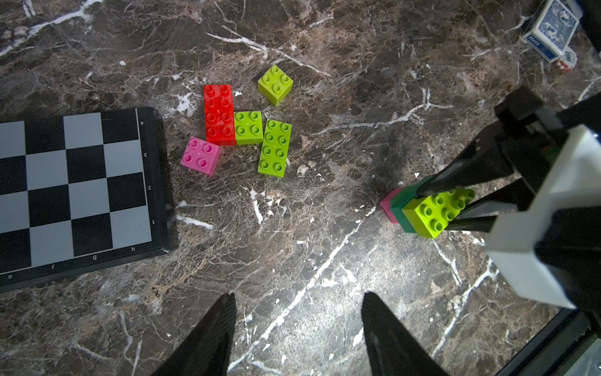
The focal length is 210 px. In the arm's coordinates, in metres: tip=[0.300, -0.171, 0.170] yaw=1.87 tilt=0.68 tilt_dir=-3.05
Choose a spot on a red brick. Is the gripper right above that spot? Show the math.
Red brick: at (219, 114)
Where the gripper would land: (273, 256)
Offset right in the picture ≈ -0.065 m
Offset up in the picture ≈ 0.150 m
Picture right, in the arm's axes = (cos(yaw), sin(yaw)) = (cos(1.87), sin(1.87)) = (-0.295, 0.956)
Picture up, in the arm's axes = (-sin(yaw), cos(yaw)) = (-0.956, -0.295)
Move = offset right × picture right + offset up × picture up = -0.065 × (-0.295, 0.956) + 0.150 × (-0.956, -0.295) = (-0.124, -0.106) m
New position = tip + move = (0.300, -0.171) + (-0.124, -0.106) = (0.176, -0.277) m
Length of the move = √((-0.124)² + (-0.106)²) = 0.163 m
Lined up (within 0.02 m)? 0.163 ≥ 0.02, so no
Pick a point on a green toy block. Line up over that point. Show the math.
Green toy block: at (426, 211)
Where the gripper would land: (273, 256)
Offset right in the picture ≈ 0.137 m
Offset up in the picture ≈ 0.045 m
Picture right, in the arm's axes = (cos(yaw), sin(yaw)) = (cos(1.87), sin(1.87)) = (-0.295, 0.956)
Picture up, in the arm's axes = (-sin(yaw), cos(yaw)) = (-0.956, -0.295)
Move = offset right × picture right + offset up × picture up = 0.137 × (-0.295, 0.956) + 0.045 × (-0.956, -0.295) = (-0.083, 0.118) m
New position = tip + move = (0.300, -0.171) + (-0.083, 0.118) = (0.217, -0.053) m
Length of the move = √((-0.083)² + 0.118²) = 0.144 m
Lined up to begin with (within 0.02 m)? 0.144 ≥ 0.02, so no
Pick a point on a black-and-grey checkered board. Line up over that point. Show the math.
Black-and-grey checkered board: at (74, 192)
Where the gripper would land: (273, 256)
Offset right in the picture ≈ -0.187 m
Offset up in the picture ≈ 0.061 m
Picture right, in the arm's axes = (cos(yaw), sin(yaw)) = (cos(1.87), sin(1.87)) = (-0.295, 0.956)
Picture up, in the arm's axes = (-sin(yaw), cos(yaw)) = (-0.956, -0.295)
Move = offset right × picture right + offset up × picture up = -0.187 × (-0.295, 0.956) + 0.061 × (-0.956, -0.295) = (-0.003, -0.197) m
New position = tip + move = (0.300, -0.171) + (-0.003, -0.197) = (0.297, -0.368) m
Length of the move = √((-0.003)² + (-0.197)²) = 0.197 m
Lined up to begin with (within 0.02 m)? 0.197 ≥ 0.02, so no
